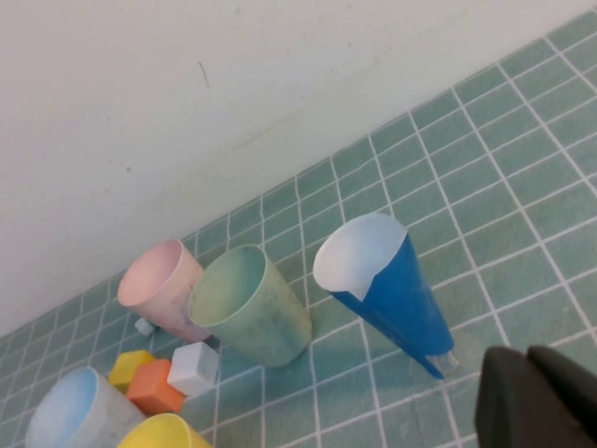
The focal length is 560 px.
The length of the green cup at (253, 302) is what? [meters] 0.11 meters end to end.
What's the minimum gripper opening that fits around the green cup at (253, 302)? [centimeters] The green cup at (253, 302): about 7 centimeters.
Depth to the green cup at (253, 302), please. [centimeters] 42 centimeters, roughly.
